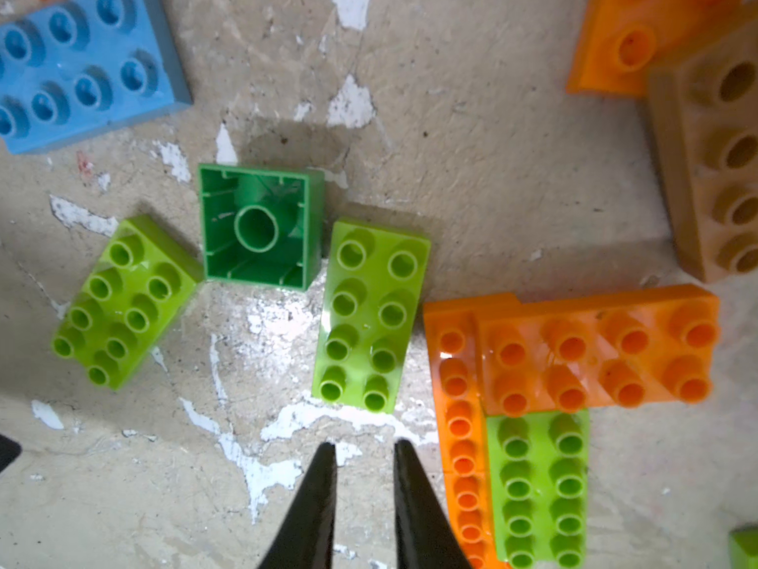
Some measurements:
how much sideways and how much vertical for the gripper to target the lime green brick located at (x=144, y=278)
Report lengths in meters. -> left: 0.079 and up: 0.032
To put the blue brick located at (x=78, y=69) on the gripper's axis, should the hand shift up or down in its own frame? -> up
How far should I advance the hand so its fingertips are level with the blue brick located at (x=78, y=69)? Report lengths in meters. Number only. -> 0.051
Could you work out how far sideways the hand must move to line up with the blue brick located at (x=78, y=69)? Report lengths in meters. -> left: 0.086
